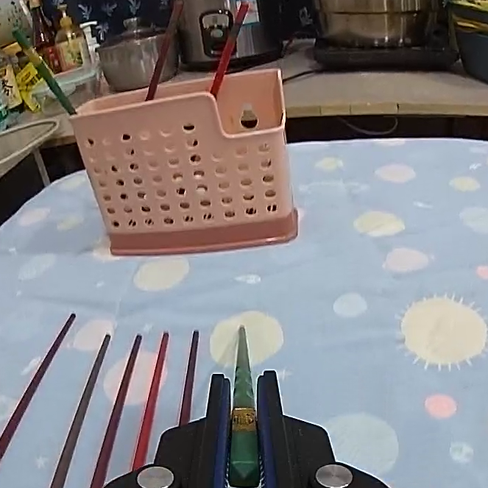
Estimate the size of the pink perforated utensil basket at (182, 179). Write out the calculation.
Physical span ≈ 16.2 cm
Opposite edges: (173, 81), (195, 251)
Span in pixels = √((195 − 173)² + (251 − 81)²) = 171 px
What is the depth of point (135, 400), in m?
0.290
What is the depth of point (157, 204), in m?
0.403
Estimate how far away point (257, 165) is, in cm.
37.5
